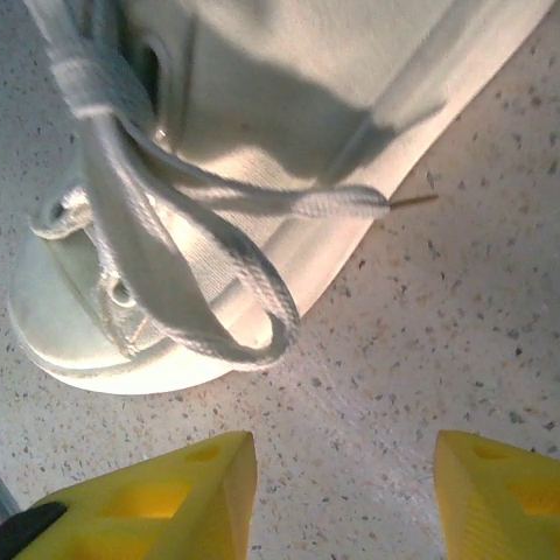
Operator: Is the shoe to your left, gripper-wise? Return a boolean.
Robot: true
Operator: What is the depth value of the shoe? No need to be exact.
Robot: roughly 11 centimetres
